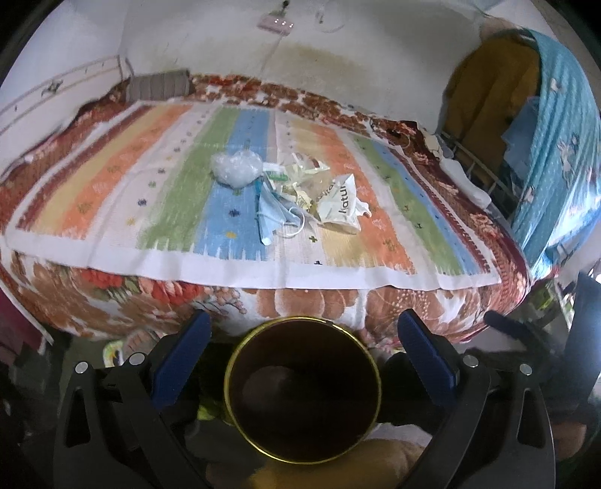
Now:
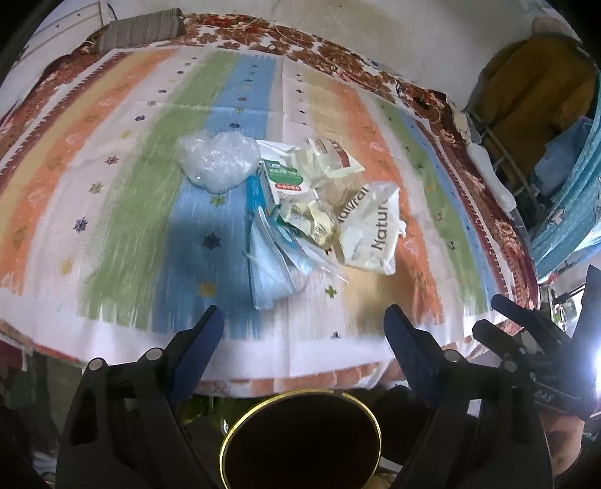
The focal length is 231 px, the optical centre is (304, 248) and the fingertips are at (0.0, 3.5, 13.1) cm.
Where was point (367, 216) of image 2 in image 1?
[335, 195]
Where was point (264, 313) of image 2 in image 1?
[268, 247]
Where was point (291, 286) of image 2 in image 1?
[286, 232]
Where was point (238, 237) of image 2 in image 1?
[251, 211]
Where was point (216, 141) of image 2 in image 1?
[235, 155]
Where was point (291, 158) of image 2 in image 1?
[283, 170]
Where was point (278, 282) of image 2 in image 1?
[276, 222]
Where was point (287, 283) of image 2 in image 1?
[283, 229]
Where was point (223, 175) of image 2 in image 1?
[241, 174]
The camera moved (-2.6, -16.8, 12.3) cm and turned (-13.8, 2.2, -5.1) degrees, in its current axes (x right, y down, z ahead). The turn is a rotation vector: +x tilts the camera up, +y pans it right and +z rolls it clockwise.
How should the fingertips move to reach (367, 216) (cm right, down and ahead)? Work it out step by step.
Same point in image 1: (335, 195)
Lens distortion: small
Without the rotation = (335, 195) rotated by (13.8, -2.2, 5.1) degrees = (336, 135)
Parallax in y = 135 − 216 = -81 px
Pixels from centre = 135 − 248 = -113 px
Depth = (focal length × move down − pixels from centre × move ahead) ÷ parallax = (231 × (-16.8) − (-113) × 12.3) ÷ (-81) = (-3880.8 − (-1389.9)) ÷ (-81) = -2490.9 ÷ (-81) = 30.8 cm
Right of the camera ≈ 8.8 cm
Down from the camera ≈ -4.5 cm
From the fingertips = (right, down, depth) − fingertips = (8.8, -4.5, 30.8) − (0.0, 3.5, 13.1) = (8.8, -8.0, 17.7) cm
Would closing now pinch that exact spot? no
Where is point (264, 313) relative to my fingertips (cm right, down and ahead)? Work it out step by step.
Same point in image 1: (268, 247)
Lens distortion: small
Without the rotation = (268, 247) rotated by (13.8, -2.2, 5.1) degrees = (260, 186)
Parallax in y = 186 − 313 = -127 px
Pixels from centre = 186 − 248 = -62 px
Depth = (focal length × move down − pixels from centre × move ahead) ÷ parallax = (231 × (-16.8) − (-62) × 12.3) ÷ (-127) = (-3880.8 − (-762.6)) ÷ (-127) = -3118.2 ÷ (-127) = 24.6 cm
Right of the camera ≈ -4.4 cm
Down from the camera ≈ 7.1 cm
From the fingertips = (right, down, depth) − fingertips = (-4.4, 7.1, 24.6) − (0.0, 3.5, 13.1) = (-4.4, 3.6, 11.5) cm
Would closing now pinch that exact spot? no
